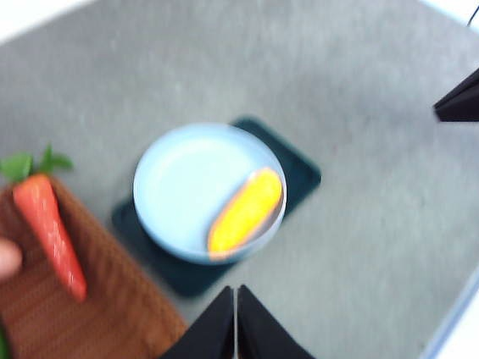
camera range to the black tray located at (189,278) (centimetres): 47
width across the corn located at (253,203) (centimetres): 5
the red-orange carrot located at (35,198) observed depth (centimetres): 42
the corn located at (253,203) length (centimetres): 14
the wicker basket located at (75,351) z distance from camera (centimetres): 41
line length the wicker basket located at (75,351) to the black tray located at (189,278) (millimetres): 143
